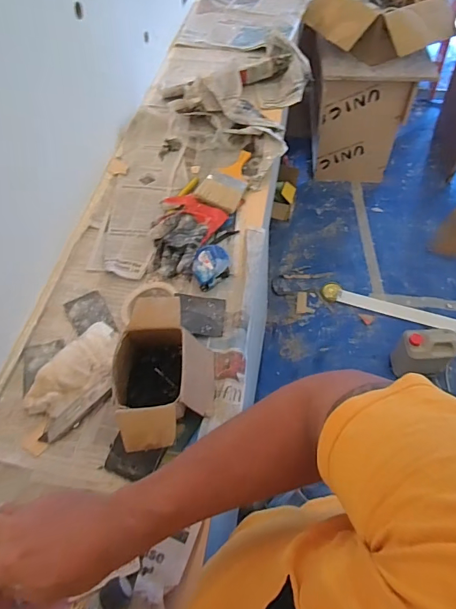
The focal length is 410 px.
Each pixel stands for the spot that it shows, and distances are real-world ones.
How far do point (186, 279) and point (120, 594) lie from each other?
494 mm

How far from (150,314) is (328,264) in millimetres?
1267

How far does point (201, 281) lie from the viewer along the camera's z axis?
80.3cm

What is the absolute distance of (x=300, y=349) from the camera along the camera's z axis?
161.1 centimetres

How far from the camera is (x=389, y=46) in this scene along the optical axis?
1.45 m

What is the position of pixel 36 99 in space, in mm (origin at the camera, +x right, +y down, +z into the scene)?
(-364, -392, 773)

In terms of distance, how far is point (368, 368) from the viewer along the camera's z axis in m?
1.55

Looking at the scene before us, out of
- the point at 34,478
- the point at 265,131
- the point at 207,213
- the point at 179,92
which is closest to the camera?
the point at 34,478

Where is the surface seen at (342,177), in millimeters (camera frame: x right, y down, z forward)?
(586, -650, 2026)

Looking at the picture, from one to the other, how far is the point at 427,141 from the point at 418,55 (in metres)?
0.70

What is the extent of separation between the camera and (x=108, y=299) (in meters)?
0.82

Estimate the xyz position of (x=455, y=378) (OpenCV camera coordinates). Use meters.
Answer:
(0.871, 0.276, 1.581)

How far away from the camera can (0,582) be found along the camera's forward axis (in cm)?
39.1

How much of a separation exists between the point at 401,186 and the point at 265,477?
6.446 feet

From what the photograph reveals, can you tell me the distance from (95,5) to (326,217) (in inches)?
51.77

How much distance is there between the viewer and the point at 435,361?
4.902ft

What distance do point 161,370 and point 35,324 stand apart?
286 millimetres

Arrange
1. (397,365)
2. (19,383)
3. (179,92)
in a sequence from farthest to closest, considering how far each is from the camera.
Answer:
1. (397,365)
2. (179,92)
3. (19,383)

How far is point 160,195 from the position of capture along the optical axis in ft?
3.14

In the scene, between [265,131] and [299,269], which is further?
[299,269]

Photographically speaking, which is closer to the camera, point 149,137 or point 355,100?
point 149,137

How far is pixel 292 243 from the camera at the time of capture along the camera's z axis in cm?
186.5

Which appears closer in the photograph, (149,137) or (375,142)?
(149,137)
